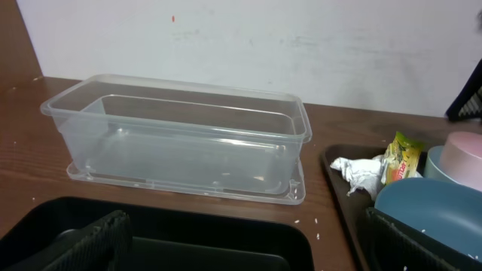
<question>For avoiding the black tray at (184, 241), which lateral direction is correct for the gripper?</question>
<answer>Right</answer>
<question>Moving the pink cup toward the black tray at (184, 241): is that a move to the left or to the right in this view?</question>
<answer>Left</answer>
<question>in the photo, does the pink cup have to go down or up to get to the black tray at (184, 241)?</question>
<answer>Down</answer>
